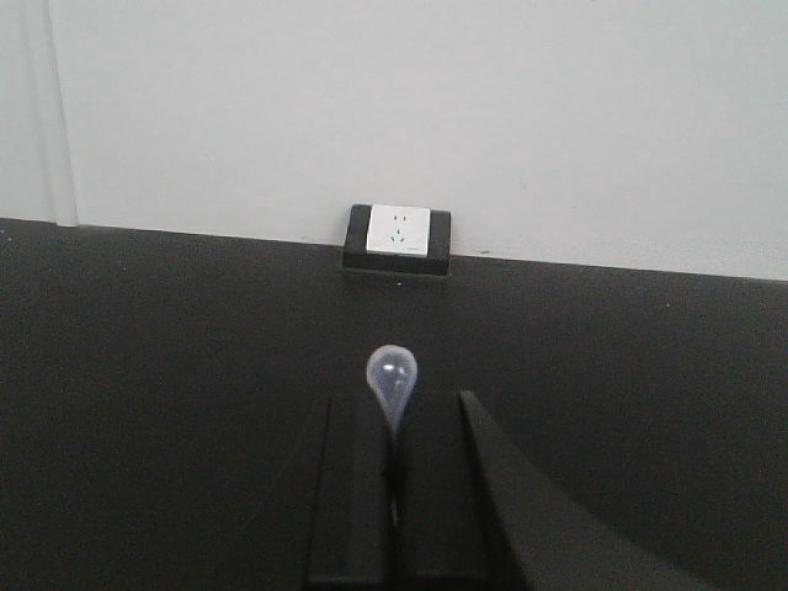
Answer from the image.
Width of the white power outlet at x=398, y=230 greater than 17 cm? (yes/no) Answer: No.
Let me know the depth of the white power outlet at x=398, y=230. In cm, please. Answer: About 86.1 cm.
